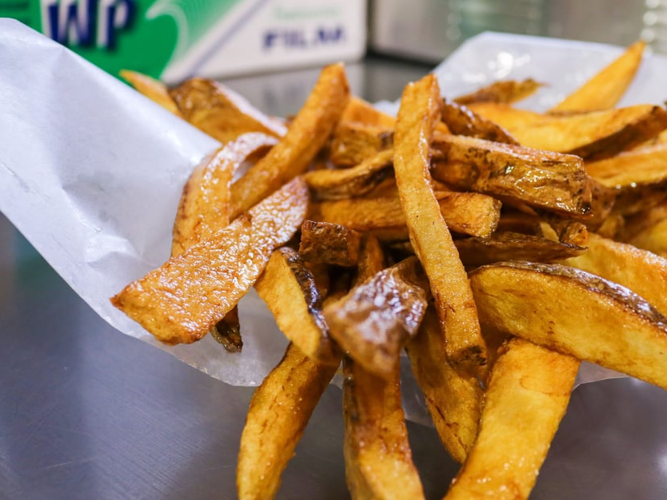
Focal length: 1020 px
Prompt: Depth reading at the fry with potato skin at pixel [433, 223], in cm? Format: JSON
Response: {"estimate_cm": 30.0}

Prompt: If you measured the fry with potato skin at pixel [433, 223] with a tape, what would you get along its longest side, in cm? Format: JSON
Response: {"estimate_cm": 8.5}

